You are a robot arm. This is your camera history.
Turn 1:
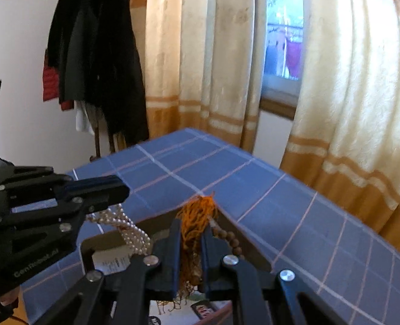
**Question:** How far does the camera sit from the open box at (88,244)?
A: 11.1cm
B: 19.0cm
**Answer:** B

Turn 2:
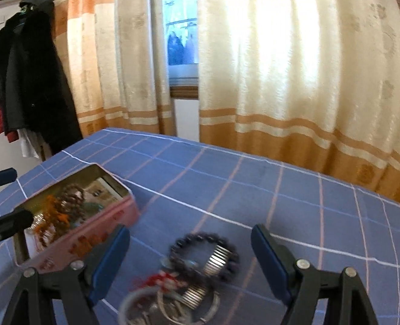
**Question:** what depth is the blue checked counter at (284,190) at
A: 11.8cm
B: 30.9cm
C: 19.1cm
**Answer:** B

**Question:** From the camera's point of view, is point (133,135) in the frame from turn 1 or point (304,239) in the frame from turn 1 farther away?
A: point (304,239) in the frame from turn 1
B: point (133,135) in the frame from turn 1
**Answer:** B

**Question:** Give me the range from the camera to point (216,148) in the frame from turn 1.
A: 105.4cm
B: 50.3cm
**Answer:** B

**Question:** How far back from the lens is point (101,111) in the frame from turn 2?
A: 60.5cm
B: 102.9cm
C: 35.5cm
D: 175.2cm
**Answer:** B

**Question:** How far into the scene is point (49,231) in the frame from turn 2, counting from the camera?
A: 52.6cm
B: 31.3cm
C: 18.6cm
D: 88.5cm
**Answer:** C

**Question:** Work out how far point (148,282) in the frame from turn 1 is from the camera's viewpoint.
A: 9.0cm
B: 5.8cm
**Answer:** B

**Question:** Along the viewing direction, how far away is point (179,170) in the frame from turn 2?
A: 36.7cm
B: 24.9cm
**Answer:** A

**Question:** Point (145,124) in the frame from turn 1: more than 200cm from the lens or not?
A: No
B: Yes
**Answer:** A

